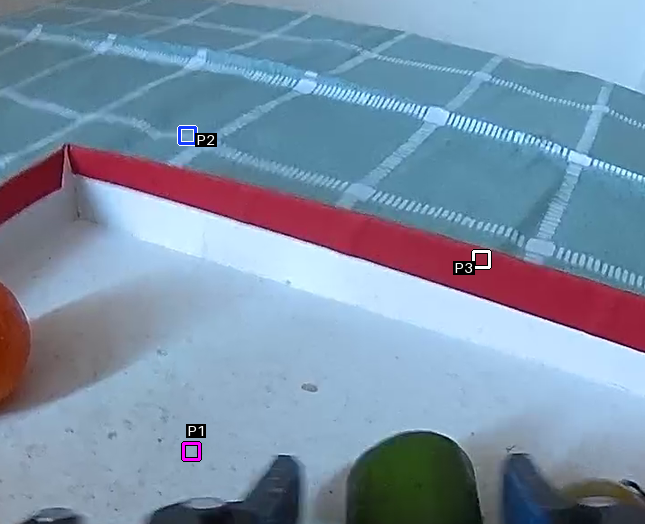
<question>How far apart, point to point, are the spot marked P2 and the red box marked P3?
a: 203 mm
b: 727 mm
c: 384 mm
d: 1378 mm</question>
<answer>a</answer>
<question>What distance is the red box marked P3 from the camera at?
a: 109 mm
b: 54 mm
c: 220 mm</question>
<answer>c</answer>
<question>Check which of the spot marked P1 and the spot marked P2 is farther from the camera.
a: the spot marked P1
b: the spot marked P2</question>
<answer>b</answer>
